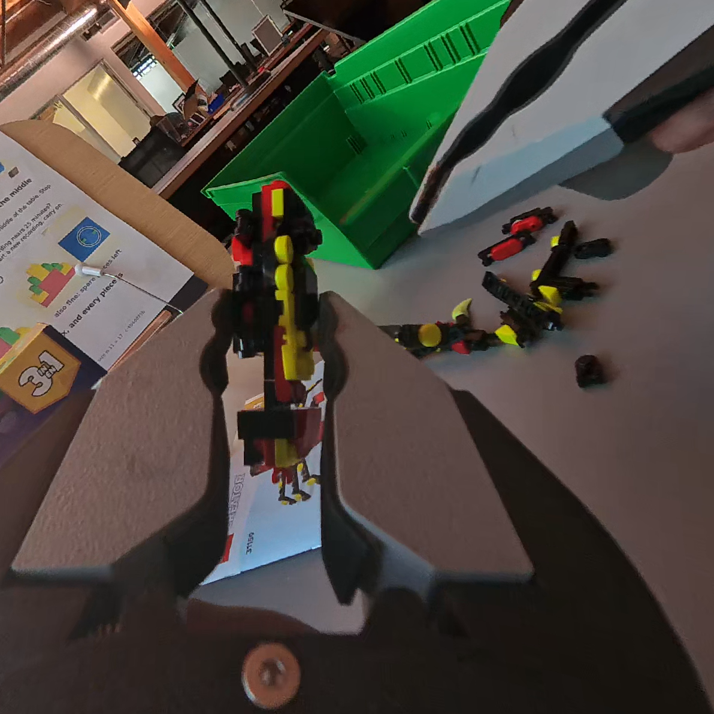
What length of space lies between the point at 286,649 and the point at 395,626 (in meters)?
0.014

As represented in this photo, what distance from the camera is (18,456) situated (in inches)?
2.81

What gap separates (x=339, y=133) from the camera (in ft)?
1.949

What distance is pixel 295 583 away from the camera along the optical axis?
212 mm

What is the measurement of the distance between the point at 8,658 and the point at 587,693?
64 mm

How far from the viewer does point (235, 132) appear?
5.908ft

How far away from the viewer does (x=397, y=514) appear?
7.3cm

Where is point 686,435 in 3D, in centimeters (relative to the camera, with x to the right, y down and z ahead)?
(9.8, 2.3, 16.9)

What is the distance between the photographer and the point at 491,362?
0.780 ft

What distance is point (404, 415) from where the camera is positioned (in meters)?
0.091

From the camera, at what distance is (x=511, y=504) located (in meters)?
0.078

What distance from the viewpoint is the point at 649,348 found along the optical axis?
0.649 feet

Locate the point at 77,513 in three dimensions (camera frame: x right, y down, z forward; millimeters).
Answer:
(-41, 23, 65)

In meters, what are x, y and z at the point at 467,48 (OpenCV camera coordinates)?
(0.085, -0.253, 0.403)
